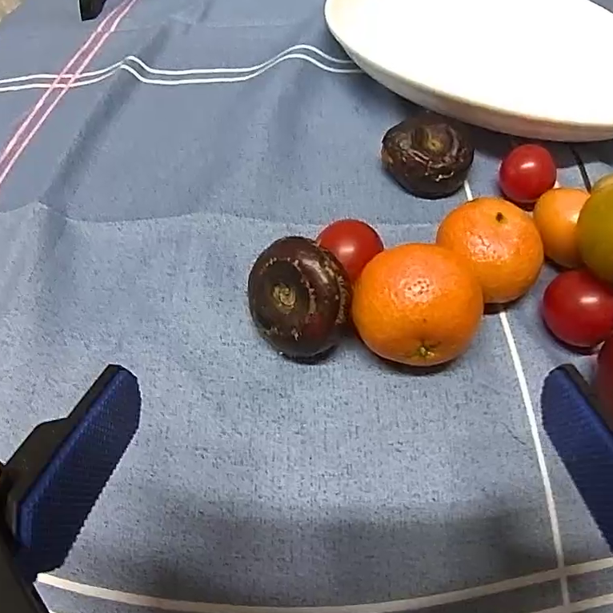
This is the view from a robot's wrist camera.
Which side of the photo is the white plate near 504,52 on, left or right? Right.
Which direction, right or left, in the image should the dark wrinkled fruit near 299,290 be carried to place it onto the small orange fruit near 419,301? Right.
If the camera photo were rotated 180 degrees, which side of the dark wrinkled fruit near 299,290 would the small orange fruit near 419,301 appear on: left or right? Left.
